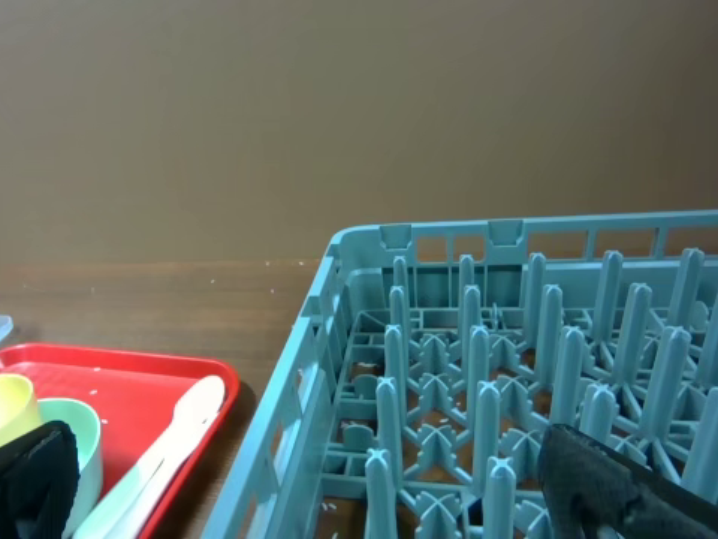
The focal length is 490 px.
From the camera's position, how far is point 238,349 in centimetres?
46.3

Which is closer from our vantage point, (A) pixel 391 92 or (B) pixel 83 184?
(A) pixel 391 92

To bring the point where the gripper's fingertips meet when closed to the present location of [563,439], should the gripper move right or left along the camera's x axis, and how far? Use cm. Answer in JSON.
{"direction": "right", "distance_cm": 4.7}

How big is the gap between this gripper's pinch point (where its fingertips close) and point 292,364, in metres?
0.177

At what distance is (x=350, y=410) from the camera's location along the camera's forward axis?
1.172ft

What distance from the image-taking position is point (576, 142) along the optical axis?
1.812 feet

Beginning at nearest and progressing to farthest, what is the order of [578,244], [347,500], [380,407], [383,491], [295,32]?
[383,491] → [380,407] → [347,500] → [578,244] → [295,32]

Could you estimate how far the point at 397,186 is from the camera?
1.951ft

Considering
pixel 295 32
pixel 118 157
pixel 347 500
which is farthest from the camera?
pixel 118 157

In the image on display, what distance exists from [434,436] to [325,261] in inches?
6.08

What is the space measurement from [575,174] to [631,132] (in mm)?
66

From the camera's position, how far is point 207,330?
0.502m

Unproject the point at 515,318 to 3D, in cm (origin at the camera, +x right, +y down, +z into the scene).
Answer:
(13.8, 4.4, 45.1)

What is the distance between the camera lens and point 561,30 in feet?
1.660

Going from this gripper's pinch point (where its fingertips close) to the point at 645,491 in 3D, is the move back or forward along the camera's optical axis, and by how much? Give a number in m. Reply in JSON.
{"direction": "back", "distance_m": 0.023}

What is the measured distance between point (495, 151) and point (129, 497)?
49.0 centimetres

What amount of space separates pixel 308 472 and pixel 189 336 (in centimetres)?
26.4

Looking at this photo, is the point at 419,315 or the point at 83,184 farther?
the point at 83,184

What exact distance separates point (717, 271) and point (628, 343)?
0.124 metres

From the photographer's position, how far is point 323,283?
353mm

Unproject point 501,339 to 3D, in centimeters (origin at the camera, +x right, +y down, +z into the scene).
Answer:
(11.2, 5.5, 39.9)

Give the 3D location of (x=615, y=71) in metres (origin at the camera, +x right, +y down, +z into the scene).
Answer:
(0.258, -0.201, 0.518)

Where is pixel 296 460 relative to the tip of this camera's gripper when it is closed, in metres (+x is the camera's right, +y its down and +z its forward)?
(-0.024, 0.069, 0.166)

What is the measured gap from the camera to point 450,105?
0.549 m

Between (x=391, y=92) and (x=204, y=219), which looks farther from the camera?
(x=204, y=219)

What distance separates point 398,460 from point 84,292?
508 mm

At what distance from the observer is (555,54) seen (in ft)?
1.694
